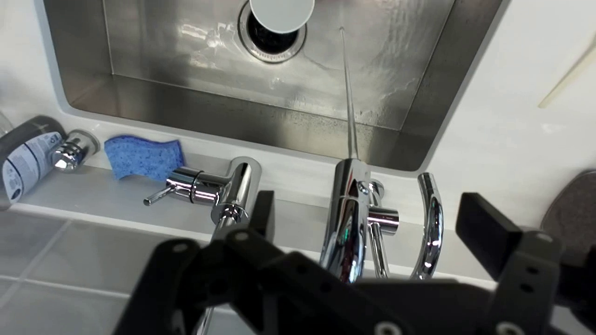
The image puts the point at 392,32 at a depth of 595 mm.
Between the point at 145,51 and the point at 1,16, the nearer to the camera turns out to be the point at 1,16.
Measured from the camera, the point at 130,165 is 531 mm away.
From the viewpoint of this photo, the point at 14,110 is 506 mm away.
